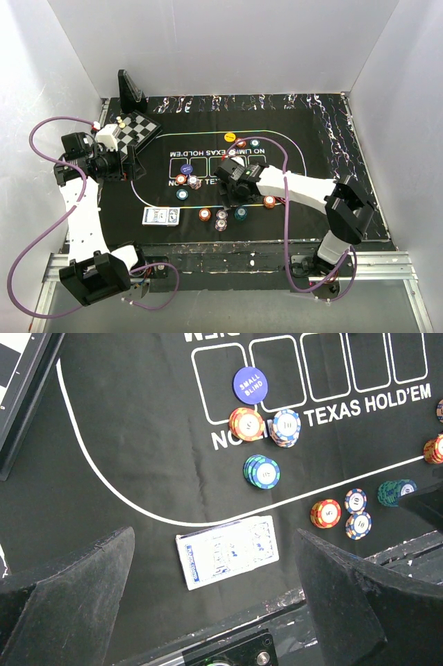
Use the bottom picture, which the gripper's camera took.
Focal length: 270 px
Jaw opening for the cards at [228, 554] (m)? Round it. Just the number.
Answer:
0.07
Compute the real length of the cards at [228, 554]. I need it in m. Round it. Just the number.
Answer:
0.13
